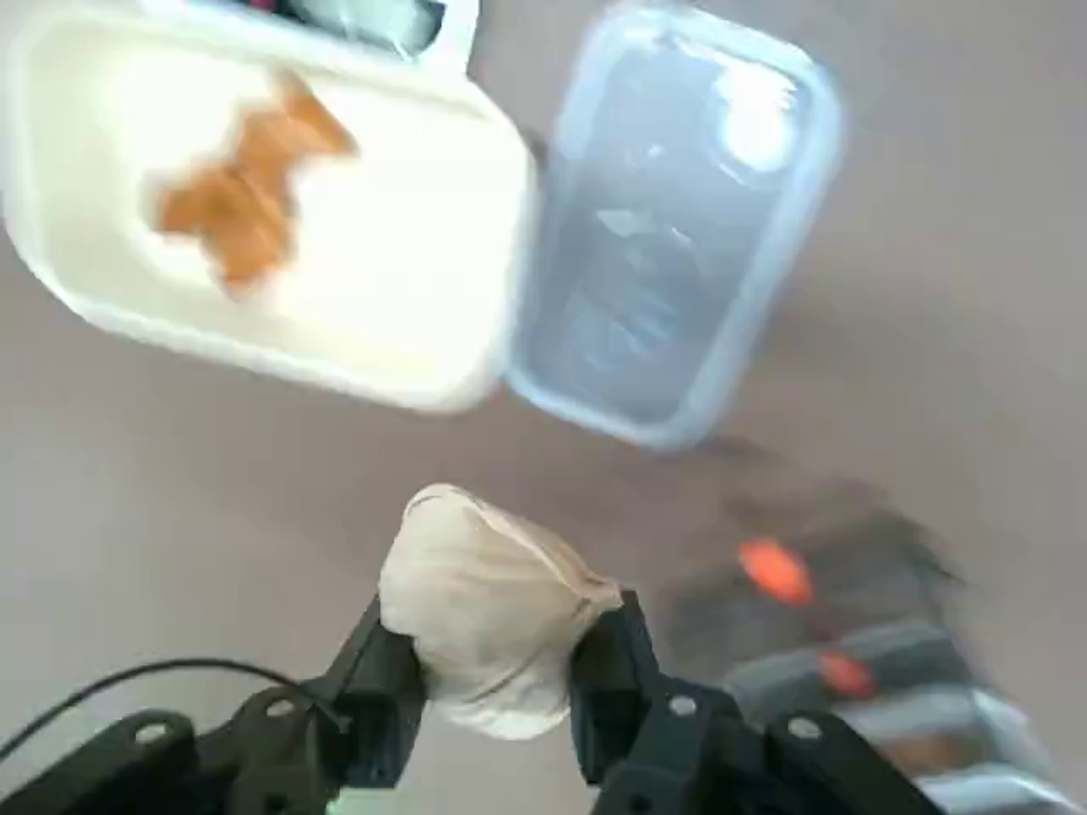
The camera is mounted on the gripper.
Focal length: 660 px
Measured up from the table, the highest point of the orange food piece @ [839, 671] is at 3.3 cm.
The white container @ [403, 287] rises 9.5 cm from the table.
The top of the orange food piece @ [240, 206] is 5.7 cm above the table.
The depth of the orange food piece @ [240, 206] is 28.4 cm.
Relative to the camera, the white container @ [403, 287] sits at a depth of 30.0 cm.
